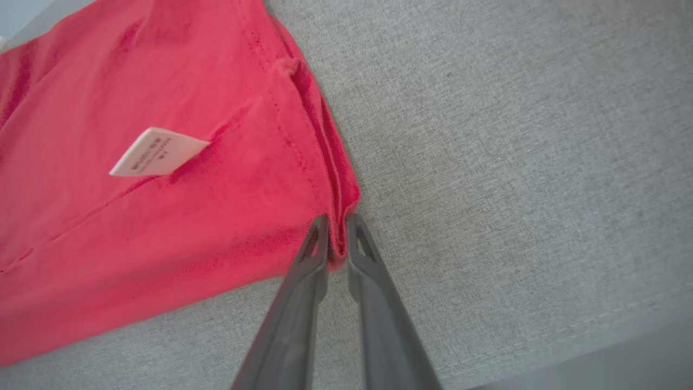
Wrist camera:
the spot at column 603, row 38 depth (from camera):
0.110m
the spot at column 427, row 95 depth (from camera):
0.123m
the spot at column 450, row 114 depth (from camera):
0.120m
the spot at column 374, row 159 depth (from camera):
0.125m
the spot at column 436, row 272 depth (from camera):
0.117m
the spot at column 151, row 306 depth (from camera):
0.149m
